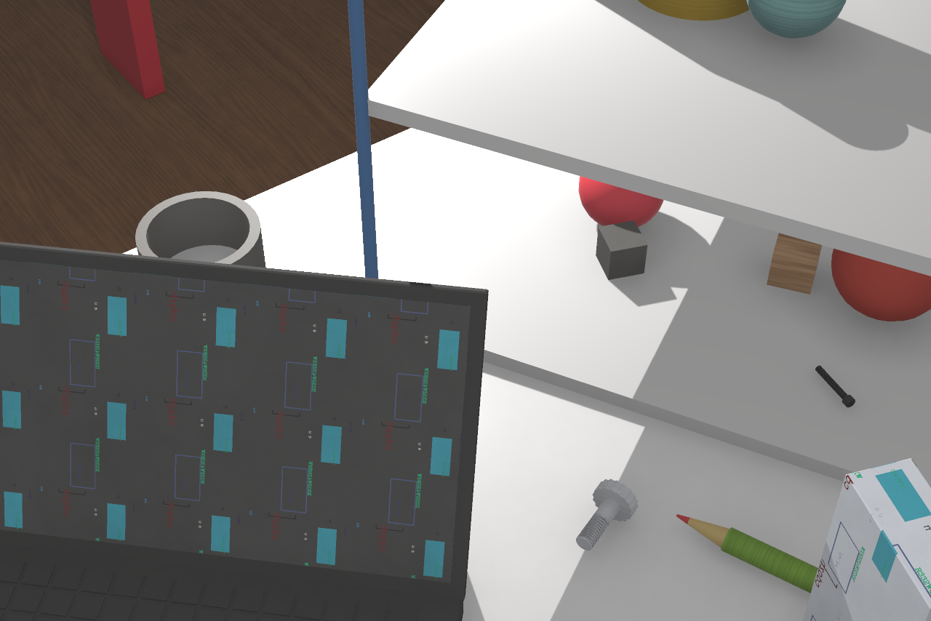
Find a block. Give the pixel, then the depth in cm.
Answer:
(621, 250), 106.2 cm

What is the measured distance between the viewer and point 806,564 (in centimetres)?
89.3

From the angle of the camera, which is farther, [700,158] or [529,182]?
[529,182]

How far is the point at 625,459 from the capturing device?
3.190ft

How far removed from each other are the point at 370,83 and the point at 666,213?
1.74m

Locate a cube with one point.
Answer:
(793, 264)

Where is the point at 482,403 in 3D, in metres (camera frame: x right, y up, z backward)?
(0.012, -0.065, -1.009)

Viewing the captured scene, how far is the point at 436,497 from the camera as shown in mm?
863

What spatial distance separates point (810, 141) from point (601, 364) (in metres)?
0.23

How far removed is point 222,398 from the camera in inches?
33.97

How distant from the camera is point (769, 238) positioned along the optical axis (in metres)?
1.11

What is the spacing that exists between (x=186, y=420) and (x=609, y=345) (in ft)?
1.05

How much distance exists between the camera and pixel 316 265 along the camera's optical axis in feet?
3.64

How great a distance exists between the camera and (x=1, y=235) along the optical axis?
8.155 feet

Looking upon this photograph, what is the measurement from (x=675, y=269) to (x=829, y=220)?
26.0cm

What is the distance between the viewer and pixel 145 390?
86.8cm

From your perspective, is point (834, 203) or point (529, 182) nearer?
point (834, 203)

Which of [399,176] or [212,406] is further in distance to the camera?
[399,176]

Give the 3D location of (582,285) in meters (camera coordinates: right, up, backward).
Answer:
(0.088, 0.019, -1.076)
